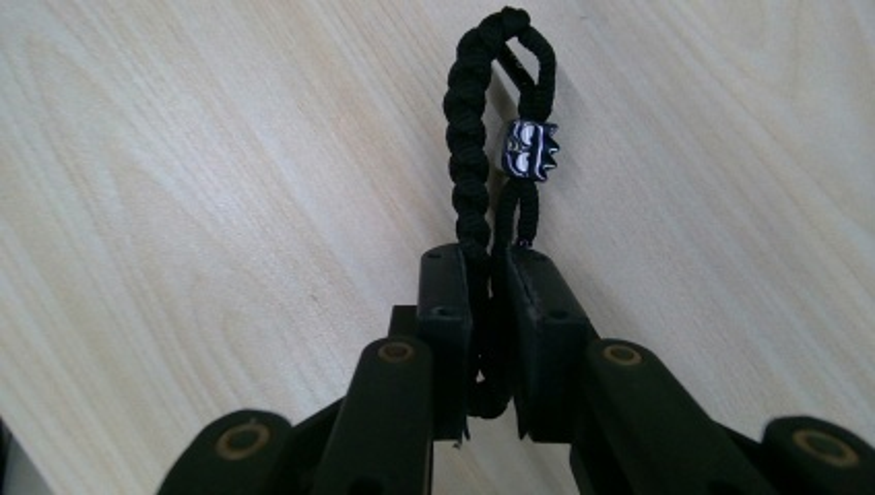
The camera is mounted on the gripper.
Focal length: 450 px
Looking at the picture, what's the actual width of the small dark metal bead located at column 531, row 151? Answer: Around 1.0 cm
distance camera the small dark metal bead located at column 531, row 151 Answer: Around 8.9 cm
